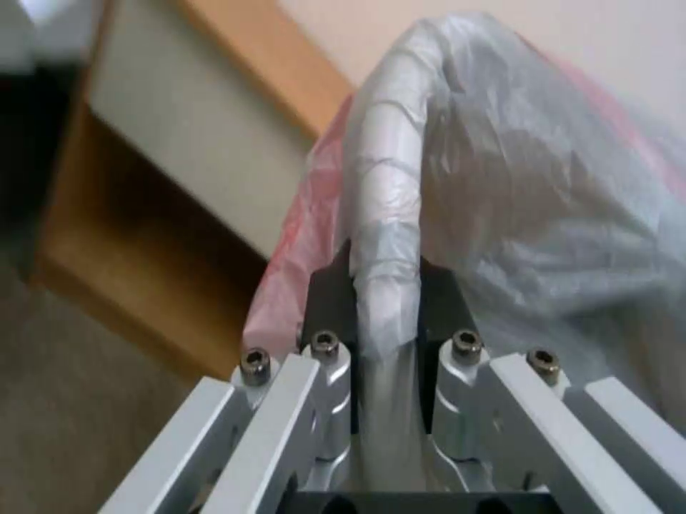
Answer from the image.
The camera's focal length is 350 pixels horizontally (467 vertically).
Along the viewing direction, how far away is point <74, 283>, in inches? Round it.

Around 21 in.

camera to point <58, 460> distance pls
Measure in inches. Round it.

18 in from the camera.

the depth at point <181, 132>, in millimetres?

425 mm or so.

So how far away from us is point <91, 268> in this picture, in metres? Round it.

0.56 m.

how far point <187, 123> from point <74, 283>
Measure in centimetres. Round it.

About 30 cm apart.

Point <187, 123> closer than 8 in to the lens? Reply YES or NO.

NO

